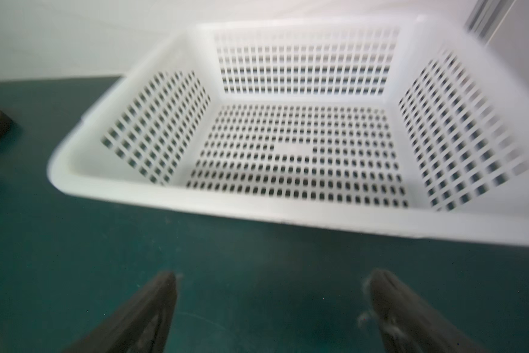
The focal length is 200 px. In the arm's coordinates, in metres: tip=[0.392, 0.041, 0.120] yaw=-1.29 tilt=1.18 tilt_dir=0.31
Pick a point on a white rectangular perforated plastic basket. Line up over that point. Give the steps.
White rectangular perforated plastic basket: pixel (365, 124)
Going straight down, the gripper lands at: (278, 321)
Gap right in the image: about 0.137 m
Gap up in the image: about 0.223 m
Image right, in the arm's axes = (cos(yaw), sin(yaw)) = (cos(-1.29), sin(-1.29)) = (0.277, -0.961)
Image up, in the arm's axes = (-sin(yaw), cos(yaw)) = (0.961, 0.277)
Move = gap right * image right + gap up * image up = 0.137 * (0.277, -0.961) + 0.223 * (0.961, 0.277) = (0.252, -0.070) m
Goal = tip + move = (0.392, 0.041) + (0.252, -0.070) = (0.644, -0.029) m
Distance to move = sqrt(0.252^2 + (-0.070)^2) = 0.262 m
Lined up before moving (within 0.02 m)? 0.262 >= 0.02, so no
